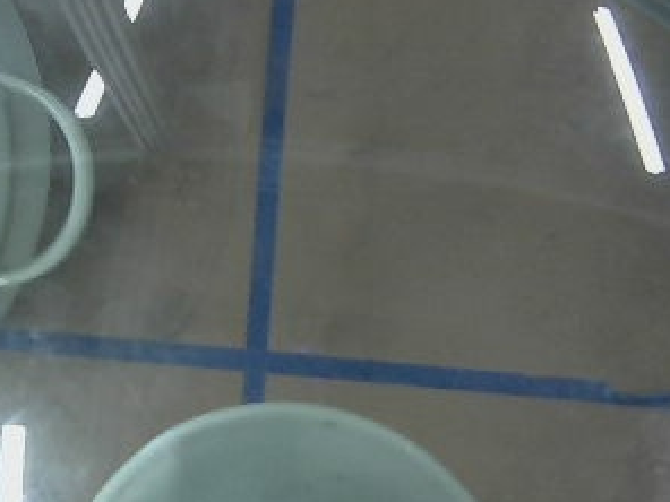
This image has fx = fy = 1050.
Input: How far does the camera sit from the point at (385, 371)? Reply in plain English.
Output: 16.1 inches or so.
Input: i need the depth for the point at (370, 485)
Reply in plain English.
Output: Looks like 6.1 inches.
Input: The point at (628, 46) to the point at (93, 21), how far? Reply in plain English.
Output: The distance is about 4.1 inches.
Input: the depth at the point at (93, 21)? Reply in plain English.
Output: Close to 8.2 inches.
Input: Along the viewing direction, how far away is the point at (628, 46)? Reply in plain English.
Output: Roughly 7.9 inches from the viewpoint.
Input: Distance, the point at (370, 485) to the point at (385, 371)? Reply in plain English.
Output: 10.1 inches or so.
